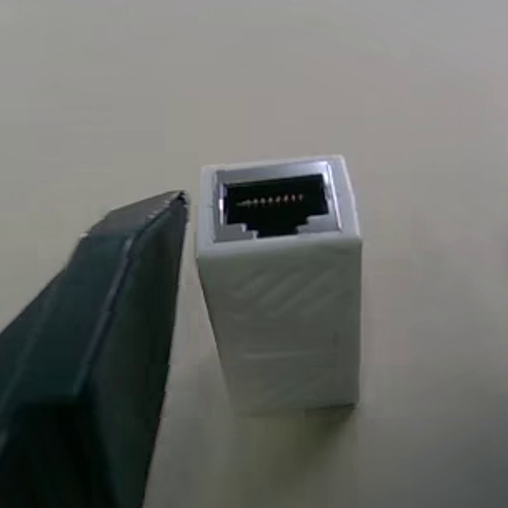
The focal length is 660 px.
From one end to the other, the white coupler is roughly 4 cm.
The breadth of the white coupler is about 2 cm.
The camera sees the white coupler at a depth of 9 cm.
